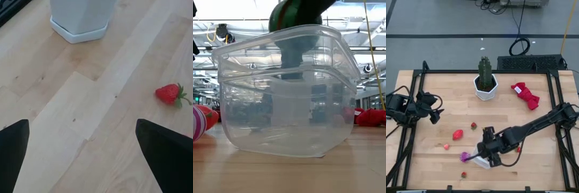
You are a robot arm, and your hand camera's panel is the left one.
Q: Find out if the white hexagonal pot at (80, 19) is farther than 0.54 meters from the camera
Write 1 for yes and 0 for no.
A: 0
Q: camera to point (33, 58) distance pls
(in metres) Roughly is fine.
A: 0.34 meters
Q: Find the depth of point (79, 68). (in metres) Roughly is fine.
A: 0.34 meters
